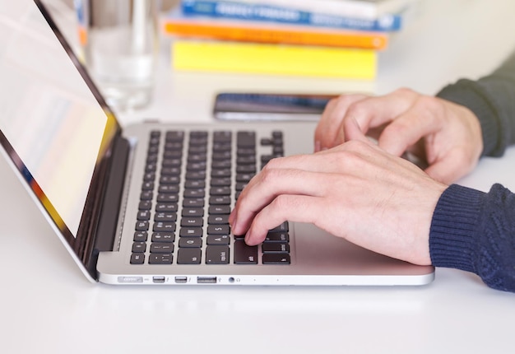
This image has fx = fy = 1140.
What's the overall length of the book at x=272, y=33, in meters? 0.215
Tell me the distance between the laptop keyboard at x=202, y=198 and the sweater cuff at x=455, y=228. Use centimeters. 18.9
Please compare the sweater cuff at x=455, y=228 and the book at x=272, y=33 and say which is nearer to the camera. sweater cuff
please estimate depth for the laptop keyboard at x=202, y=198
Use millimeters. 826
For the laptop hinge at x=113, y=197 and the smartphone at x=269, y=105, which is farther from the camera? smartphone
